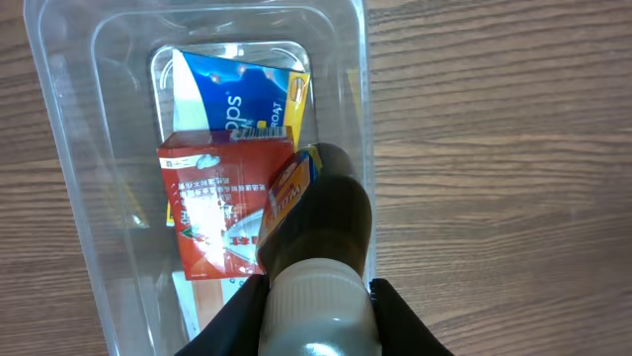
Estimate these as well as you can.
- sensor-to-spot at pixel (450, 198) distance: 27.2cm
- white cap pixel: (321, 305)
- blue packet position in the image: (232, 94)
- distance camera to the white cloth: Not in the image
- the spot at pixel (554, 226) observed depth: 29.5cm
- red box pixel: (213, 214)
